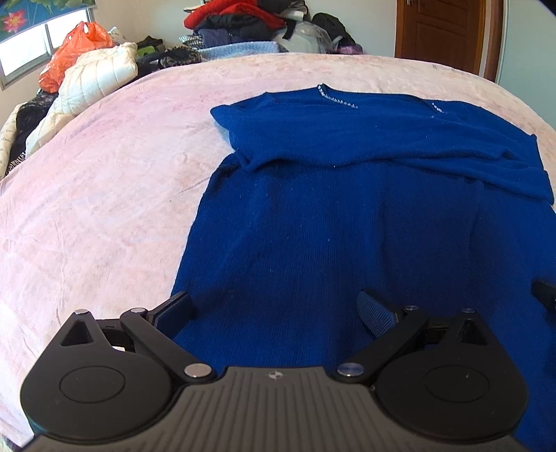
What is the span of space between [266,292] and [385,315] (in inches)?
2.91

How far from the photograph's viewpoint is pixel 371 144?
0.774 ft

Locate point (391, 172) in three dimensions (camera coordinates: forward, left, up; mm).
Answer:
(216, -108, 53)

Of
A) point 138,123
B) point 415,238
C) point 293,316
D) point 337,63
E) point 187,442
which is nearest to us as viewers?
point 187,442

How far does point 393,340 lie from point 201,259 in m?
0.135

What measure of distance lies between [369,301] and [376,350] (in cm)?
5.2

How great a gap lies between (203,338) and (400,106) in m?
0.380

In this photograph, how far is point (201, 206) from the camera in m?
0.209

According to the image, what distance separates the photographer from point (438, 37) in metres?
1.492

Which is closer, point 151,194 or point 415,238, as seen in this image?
point 415,238

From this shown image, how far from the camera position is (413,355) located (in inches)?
2.26

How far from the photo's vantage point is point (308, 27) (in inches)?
58.57

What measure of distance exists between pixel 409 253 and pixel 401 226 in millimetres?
25

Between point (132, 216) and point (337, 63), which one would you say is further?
point (337, 63)

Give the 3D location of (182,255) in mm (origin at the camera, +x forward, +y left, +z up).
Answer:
(183, 68, -19)

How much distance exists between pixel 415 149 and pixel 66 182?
43.9 cm

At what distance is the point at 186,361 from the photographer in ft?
0.208

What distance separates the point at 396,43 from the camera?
1.720 metres

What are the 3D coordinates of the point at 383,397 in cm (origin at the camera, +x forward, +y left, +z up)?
(4.5, -2.4, -3.7)

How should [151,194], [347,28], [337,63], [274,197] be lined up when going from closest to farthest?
1. [274,197]
2. [151,194]
3. [337,63]
4. [347,28]

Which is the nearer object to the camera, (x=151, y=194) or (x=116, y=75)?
(x=151, y=194)

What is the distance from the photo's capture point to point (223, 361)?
124 millimetres

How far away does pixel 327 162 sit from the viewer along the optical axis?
224 millimetres
